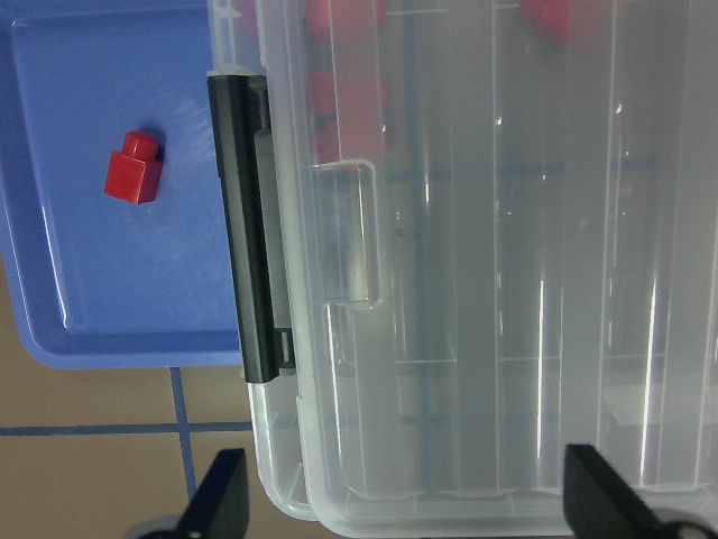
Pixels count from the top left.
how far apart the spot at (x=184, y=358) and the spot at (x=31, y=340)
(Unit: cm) 13.9 centimetres
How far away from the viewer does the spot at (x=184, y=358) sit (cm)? 47.3 centimetres
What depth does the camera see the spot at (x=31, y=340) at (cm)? 47.0 centimetres
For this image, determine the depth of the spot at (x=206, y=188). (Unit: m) 0.462 metres
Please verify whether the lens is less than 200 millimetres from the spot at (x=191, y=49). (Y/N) N
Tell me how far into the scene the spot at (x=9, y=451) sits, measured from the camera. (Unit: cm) 53.7 centimetres
